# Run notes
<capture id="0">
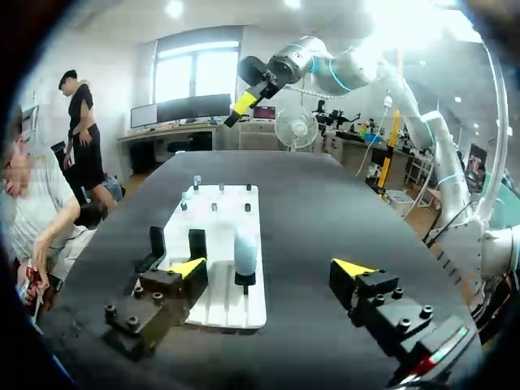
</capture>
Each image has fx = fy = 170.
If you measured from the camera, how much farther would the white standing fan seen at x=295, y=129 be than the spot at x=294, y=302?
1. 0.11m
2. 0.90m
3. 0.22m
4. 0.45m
2. 0.90m
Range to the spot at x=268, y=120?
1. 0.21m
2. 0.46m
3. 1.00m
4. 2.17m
4. 2.17m
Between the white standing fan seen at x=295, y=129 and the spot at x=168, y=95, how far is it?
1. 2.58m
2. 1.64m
1. 2.58m
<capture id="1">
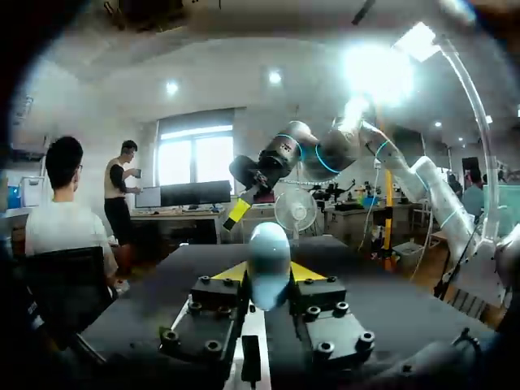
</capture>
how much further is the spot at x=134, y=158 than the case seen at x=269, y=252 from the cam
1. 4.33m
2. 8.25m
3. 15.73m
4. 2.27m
4. 2.27m
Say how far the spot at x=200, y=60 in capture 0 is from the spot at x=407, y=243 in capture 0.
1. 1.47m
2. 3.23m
2. 3.23m
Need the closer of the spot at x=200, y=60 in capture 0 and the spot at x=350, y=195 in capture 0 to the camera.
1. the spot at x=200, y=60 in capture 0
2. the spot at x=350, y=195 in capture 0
2. the spot at x=350, y=195 in capture 0
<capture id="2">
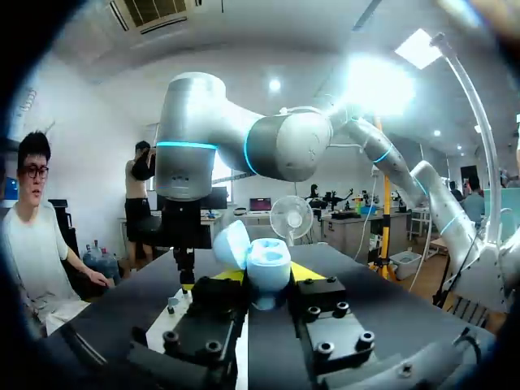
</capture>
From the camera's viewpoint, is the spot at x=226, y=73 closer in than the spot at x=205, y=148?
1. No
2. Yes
1. No
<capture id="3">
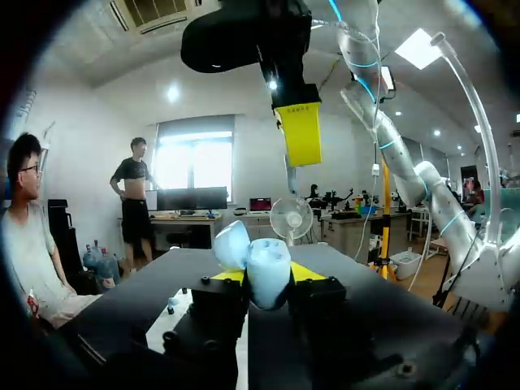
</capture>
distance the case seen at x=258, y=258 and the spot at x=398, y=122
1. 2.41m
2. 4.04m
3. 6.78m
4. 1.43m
2. 4.04m
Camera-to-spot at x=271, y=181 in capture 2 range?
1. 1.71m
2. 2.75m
2. 2.75m
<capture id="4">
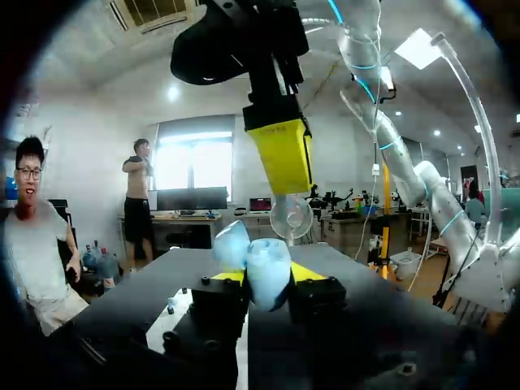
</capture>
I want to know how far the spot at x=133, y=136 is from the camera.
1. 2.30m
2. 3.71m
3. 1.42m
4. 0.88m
1. 2.30m
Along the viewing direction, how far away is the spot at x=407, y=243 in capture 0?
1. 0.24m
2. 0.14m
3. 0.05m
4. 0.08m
1. 0.24m
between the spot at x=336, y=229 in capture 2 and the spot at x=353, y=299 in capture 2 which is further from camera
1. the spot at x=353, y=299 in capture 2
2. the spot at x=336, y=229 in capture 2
2. the spot at x=336, y=229 in capture 2
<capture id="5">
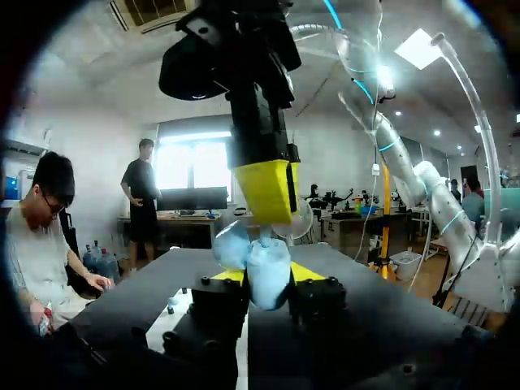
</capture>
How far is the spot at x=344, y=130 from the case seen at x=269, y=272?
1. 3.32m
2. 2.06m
1. 3.32m
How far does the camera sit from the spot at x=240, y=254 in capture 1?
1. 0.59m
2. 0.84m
1. 0.59m
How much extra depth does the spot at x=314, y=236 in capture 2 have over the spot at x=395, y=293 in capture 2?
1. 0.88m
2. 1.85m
2. 1.85m
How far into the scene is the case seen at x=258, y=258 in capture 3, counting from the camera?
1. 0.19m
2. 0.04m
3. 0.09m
3. 0.09m
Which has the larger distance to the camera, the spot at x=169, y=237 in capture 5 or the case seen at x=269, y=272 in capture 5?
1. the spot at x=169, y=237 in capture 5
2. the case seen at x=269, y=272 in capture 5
1. the spot at x=169, y=237 in capture 5
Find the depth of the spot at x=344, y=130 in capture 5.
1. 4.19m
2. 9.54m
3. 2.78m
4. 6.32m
3. 2.78m
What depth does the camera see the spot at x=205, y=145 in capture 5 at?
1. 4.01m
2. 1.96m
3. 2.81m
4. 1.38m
3. 2.81m
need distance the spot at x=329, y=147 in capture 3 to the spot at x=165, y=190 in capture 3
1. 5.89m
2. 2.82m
2. 2.82m
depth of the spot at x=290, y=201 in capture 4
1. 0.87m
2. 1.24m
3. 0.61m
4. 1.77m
2. 1.24m
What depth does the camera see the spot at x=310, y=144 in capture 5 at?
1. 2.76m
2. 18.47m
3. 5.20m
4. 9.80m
1. 2.76m
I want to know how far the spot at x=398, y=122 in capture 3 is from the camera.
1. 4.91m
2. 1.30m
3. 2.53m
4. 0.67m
3. 2.53m
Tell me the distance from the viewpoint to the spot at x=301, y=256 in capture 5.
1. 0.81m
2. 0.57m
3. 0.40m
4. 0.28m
2. 0.57m
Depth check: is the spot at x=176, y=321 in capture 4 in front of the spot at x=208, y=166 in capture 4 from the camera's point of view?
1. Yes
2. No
1. Yes
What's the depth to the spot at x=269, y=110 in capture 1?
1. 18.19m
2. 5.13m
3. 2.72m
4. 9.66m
3. 2.72m
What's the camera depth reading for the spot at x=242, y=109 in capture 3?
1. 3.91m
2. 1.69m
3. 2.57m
3. 2.57m
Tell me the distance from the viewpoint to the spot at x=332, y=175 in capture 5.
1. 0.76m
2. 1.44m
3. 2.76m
3. 2.76m
